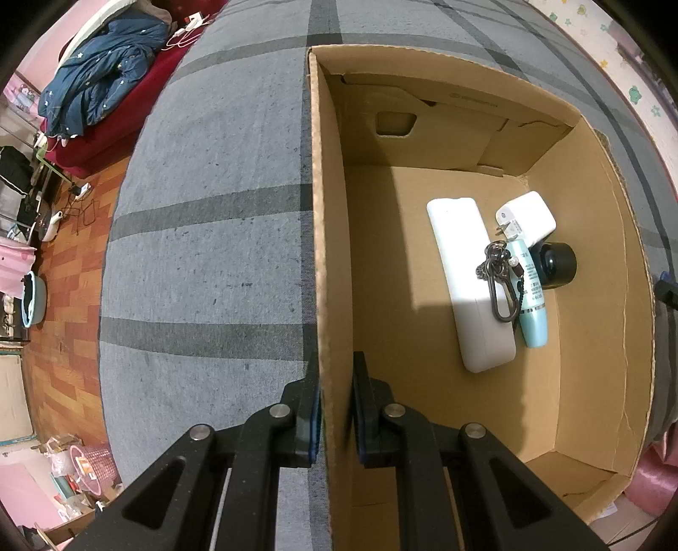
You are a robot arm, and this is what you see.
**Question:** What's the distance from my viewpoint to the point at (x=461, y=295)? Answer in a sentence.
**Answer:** The point at (x=461, y=295) sits 0.170 m from the camera.

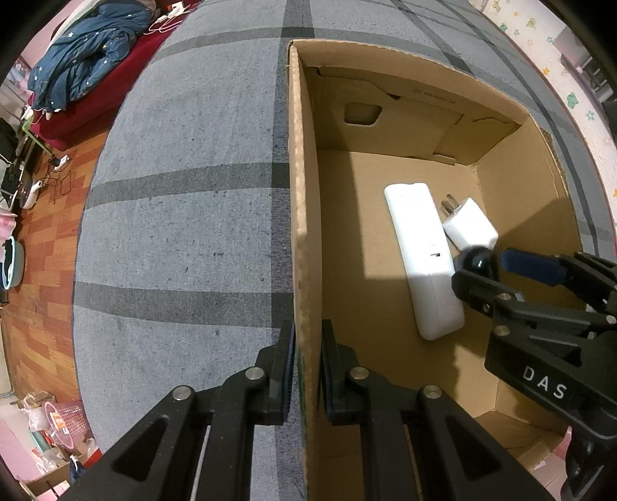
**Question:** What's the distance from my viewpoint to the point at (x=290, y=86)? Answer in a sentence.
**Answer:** The point at (x=290, y=86) sits 0.089 m from the camera.

